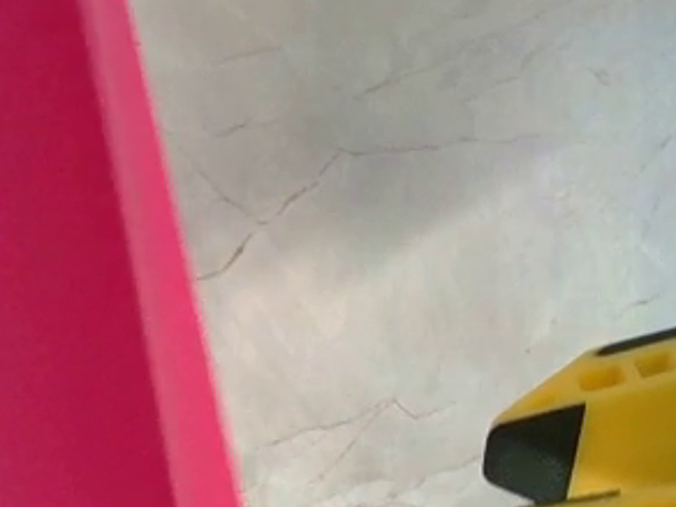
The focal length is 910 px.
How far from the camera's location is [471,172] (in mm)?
316

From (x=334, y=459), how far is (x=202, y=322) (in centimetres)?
7.5

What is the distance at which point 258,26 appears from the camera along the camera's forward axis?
0.783ft

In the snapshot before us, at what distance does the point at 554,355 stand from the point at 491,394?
0.042 meters

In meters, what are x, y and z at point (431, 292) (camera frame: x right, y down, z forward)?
(0.030, 0.014, 0.310)

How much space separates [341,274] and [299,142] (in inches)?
1.71

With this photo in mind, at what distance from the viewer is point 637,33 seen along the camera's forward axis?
1.256ft

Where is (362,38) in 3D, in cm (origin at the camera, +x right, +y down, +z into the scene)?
(0.6, -5.9, 26.8)

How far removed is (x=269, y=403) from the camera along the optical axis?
0.260 metres

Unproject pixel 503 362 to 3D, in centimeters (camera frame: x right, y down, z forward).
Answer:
(6.1, 4.1, 34.9)

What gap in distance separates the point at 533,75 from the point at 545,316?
0.301ft

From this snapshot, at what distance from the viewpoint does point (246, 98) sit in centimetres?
23.9

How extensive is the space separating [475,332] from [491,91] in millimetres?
82

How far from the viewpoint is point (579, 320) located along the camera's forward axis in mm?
387

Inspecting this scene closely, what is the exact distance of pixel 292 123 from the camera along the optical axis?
0.252 meters

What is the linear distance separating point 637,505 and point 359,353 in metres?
0.130

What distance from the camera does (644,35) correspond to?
38.7 centimetres

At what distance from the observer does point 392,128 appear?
0.283 meters
